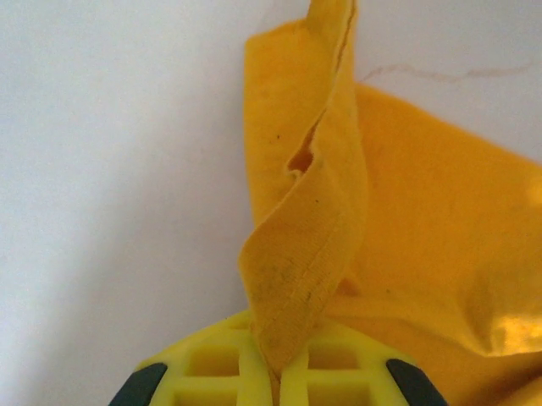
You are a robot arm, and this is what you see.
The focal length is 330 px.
Q: I'd like to know how much farther the point at (180, 298) is than the point at (306, 359) from where the camera is.
A: 9.7 centimetres
Q: depth of the point at (116, 66)
A: 17.2 centimetres
Q: The point at (301, 83) and the point at (180, 298): distance?
A: 11.8 centimetres
Q: Give me the range from the camera to the point at (301, 83).
A: 15.6 centimetres
Q: depth of the point at (466, 14)
A: 16.5 centimetres
Q: The point at (31, 301) — depth?
A: 16.6 centimetres
Q: Find the distance between the point at (152, 83) and the camera.
A: 17.1 centimetres
Q: Could you tell me how far apart the point at (31, 301) and the point at (466, 14) really are?
A: 26.2 centimetres
